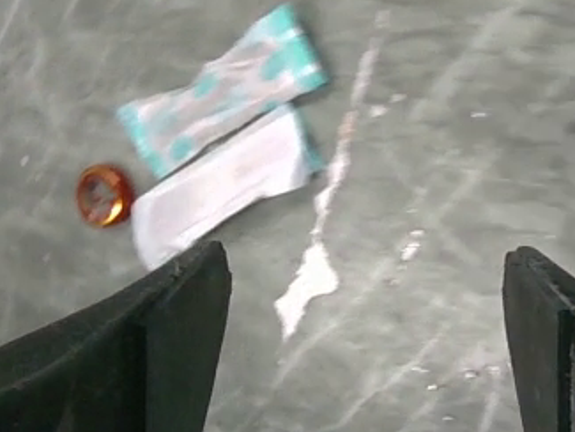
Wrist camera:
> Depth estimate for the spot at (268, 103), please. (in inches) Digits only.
9.9
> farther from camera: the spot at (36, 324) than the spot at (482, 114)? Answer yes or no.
Yes
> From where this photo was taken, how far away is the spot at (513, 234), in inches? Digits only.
8.5
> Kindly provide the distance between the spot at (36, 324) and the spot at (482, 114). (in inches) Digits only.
9.0
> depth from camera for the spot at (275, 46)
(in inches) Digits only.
9.5
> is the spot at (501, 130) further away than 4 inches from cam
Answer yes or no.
Yes
